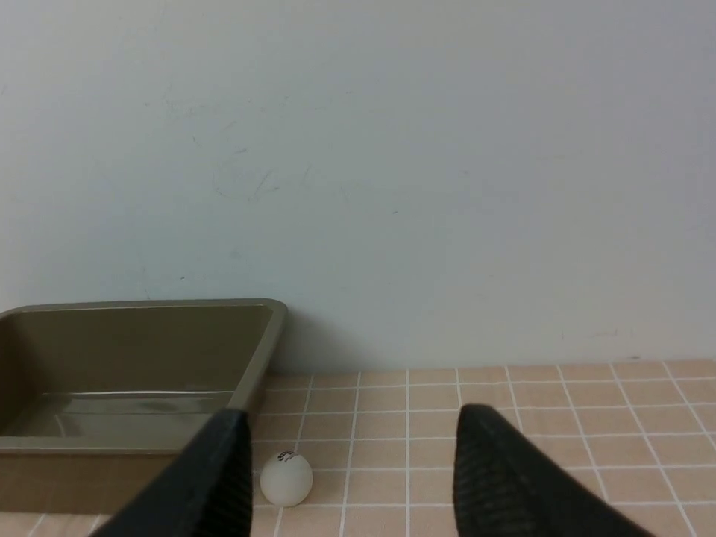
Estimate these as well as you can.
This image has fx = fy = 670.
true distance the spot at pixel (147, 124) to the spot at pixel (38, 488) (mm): 317
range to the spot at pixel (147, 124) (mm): 602
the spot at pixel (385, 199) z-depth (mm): 616
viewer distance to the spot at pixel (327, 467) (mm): 554
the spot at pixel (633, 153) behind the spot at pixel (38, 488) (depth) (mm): 81
